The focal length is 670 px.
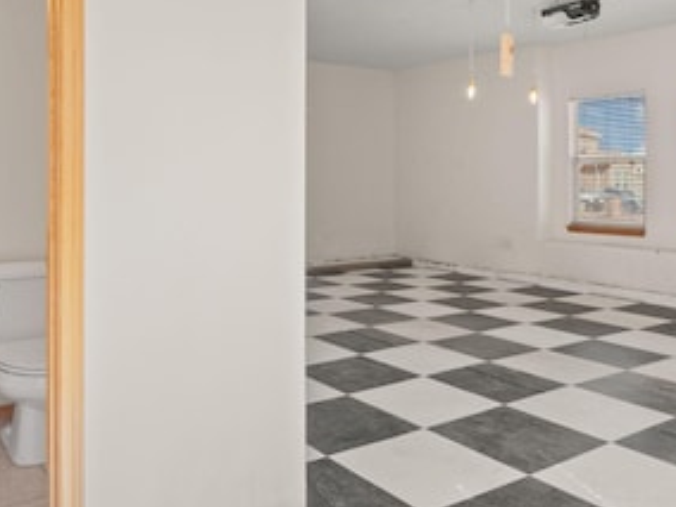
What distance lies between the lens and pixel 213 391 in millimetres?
1874

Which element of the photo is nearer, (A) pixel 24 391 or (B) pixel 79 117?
(B) pixel 79 117

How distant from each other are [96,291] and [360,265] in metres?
6.39

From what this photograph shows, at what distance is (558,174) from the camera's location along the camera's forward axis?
22.7 ft

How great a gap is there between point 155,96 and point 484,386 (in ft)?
8.49

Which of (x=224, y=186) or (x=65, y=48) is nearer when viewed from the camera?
(x=65, y=48)

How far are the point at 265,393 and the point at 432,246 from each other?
6.26 meters

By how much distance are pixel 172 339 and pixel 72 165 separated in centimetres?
53

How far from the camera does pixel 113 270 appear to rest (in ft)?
5.44

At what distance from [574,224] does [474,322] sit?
7.19 feet

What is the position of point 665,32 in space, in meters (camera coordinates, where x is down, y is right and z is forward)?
(-1.96, 2.83, 5.93)

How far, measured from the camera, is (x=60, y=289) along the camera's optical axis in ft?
5.22

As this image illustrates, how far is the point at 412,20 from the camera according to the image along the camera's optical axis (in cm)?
566

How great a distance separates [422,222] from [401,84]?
1.71 metres

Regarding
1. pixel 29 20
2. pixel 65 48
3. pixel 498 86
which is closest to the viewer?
pixel 65 48

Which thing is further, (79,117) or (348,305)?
(348,305)

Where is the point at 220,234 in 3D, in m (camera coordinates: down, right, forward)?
(-0.06, -0.33, 1.84)

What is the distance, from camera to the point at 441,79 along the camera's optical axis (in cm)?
765

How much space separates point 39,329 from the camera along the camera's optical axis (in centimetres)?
285

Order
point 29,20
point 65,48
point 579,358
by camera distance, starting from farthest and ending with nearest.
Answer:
point 579,358, point 29,20, point 65,48

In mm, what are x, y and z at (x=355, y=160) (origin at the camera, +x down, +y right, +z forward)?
(-1142, 181, 7961)

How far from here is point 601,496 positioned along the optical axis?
8.20 feet

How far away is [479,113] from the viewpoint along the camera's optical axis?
7.32m
